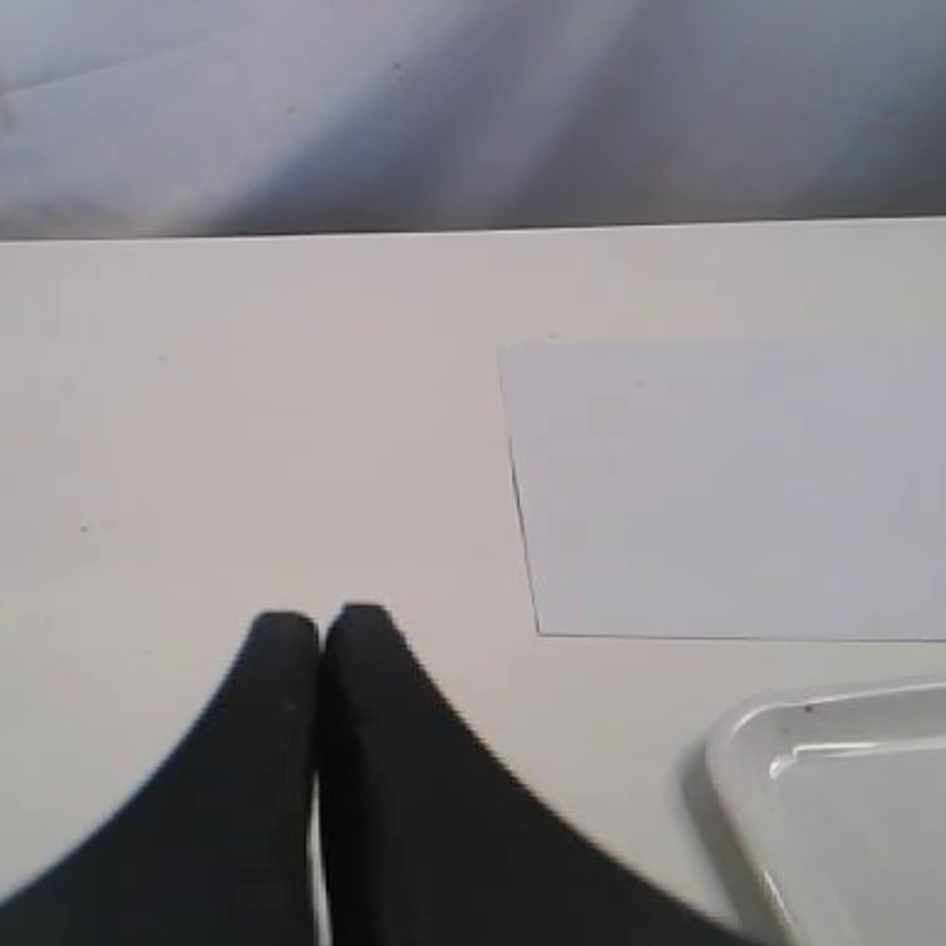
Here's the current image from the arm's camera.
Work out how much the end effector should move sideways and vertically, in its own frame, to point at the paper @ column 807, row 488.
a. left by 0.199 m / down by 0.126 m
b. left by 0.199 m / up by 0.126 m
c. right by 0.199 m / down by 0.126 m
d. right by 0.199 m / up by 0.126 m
c
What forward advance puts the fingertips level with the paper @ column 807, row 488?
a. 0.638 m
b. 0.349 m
b
